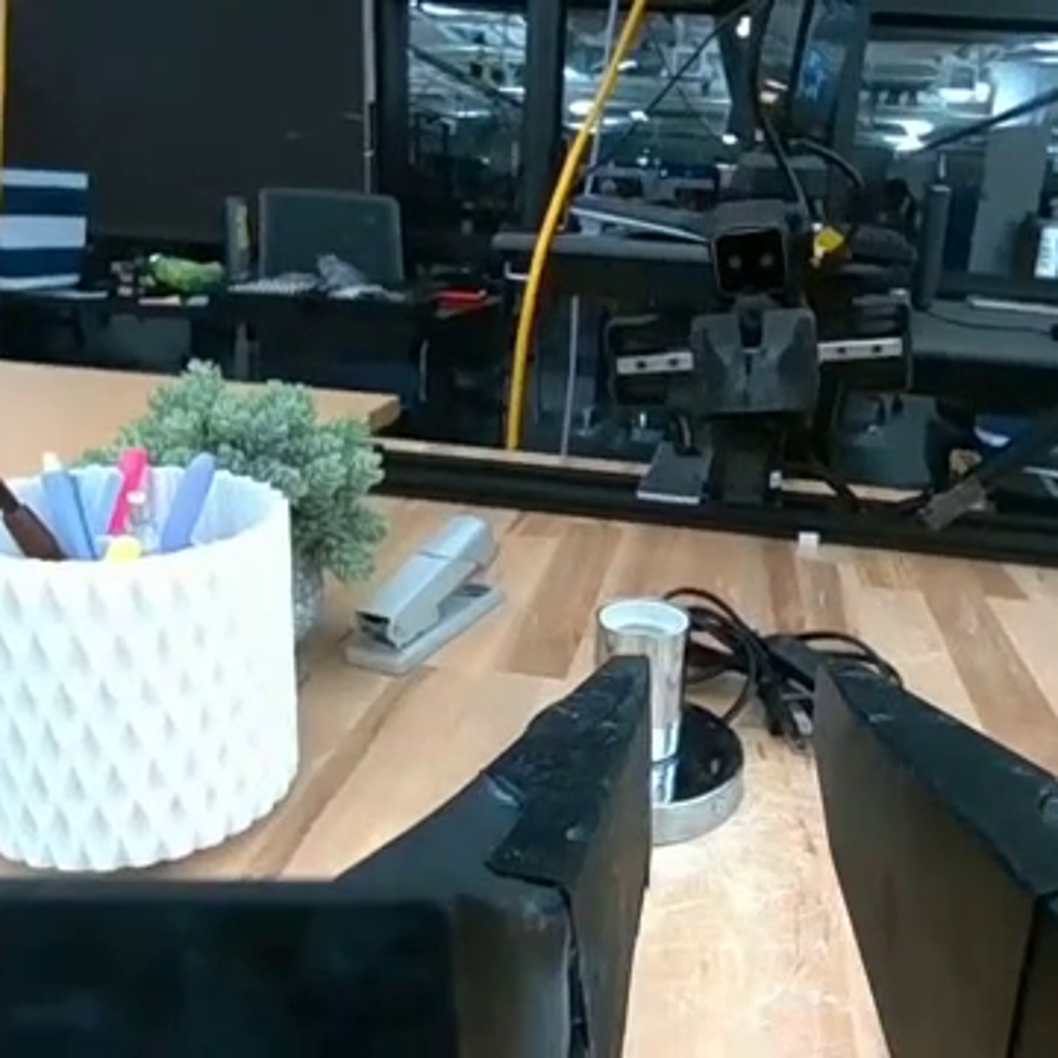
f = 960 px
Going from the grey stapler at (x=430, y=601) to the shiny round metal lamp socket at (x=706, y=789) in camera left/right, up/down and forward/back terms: 5 in to the right, 3 in down and 5 in back.
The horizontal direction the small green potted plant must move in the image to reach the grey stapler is right.
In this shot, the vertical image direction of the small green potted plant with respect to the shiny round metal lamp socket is up.
